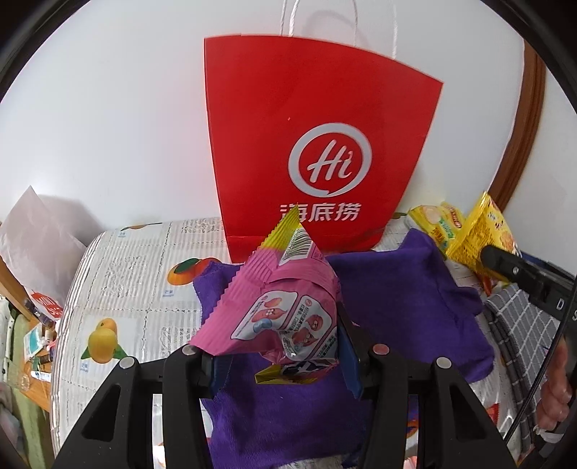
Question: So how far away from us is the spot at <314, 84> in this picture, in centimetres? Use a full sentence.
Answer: In this image, the depth of the spot at <314, 84> is roughly 13.8 centimetres.

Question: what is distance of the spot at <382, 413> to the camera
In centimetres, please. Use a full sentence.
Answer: From where the picture was taken, the spot at <382, 413> is about 4.4 centimetres away.

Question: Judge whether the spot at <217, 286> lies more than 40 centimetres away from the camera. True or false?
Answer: false

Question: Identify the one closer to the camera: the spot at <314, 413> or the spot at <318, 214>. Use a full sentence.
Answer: Of the spot at <318, 214> and the spot at <314, 413>, the one nearer the lens is the spot at <314, 413>.

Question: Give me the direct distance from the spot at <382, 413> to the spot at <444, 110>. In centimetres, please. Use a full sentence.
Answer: The segment joining the spot at <382, 413> and the spot at <444, 110> has a length of 45.5 centimetres.

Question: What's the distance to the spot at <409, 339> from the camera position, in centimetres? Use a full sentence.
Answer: The z-distance from the camera to the spot at <409, 339> is 23.2 centimetres.

